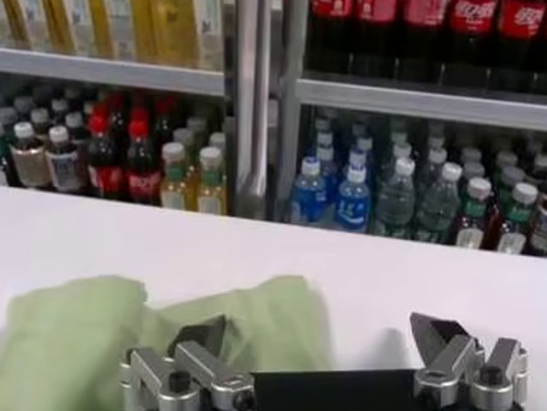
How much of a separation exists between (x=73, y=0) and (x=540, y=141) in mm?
906

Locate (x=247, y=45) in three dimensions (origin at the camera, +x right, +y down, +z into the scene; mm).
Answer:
(-33, -216, 659)

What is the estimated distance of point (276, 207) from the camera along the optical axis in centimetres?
90.1

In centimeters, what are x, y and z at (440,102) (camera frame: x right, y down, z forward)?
(26.2, -16.1, 73.6)

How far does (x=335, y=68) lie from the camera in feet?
2.544

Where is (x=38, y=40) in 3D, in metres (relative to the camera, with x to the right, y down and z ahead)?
(-0.391, -0.273, 0.834)

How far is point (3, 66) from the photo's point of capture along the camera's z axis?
85.0 centimetres

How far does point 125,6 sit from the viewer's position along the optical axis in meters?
0.778

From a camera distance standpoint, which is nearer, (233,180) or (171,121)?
(233,180)

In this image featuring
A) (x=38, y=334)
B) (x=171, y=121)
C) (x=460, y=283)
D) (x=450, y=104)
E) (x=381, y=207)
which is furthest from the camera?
(x=171, y=121)

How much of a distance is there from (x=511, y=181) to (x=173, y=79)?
614mm

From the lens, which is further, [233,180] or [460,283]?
[233,180]

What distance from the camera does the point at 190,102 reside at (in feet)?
3.384

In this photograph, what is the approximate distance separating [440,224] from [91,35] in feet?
2.219

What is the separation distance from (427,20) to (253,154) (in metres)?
0.328

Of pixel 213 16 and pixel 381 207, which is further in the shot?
pixel 381 207

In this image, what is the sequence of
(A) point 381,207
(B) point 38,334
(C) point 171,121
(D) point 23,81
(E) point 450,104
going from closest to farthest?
(B) point 38,334 → (E) point 450,104 → (A) point 381,207 → (C) point 171,121 → (D) point 23,81

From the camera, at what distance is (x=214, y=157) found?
87.4cm

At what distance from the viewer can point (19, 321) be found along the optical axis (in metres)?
0.228

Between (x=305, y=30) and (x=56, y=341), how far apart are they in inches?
24.59

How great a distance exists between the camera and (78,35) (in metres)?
0.817

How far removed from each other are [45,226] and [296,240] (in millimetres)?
149

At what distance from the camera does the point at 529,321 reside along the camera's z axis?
237 mm
